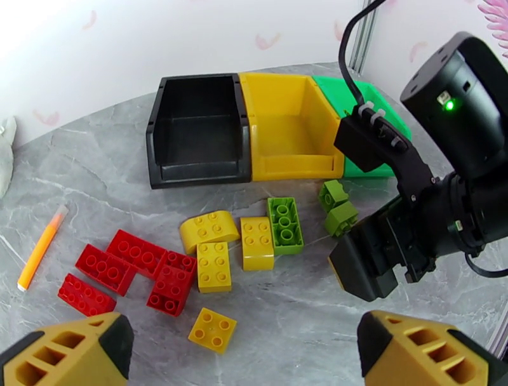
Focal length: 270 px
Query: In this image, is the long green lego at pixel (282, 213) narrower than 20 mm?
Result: no
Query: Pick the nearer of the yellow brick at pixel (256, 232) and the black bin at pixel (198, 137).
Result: the yellow brick
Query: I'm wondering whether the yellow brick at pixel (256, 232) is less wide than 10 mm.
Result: no
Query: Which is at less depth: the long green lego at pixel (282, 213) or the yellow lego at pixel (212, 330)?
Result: the yellow lego
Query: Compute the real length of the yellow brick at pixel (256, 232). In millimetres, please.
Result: 58 mm
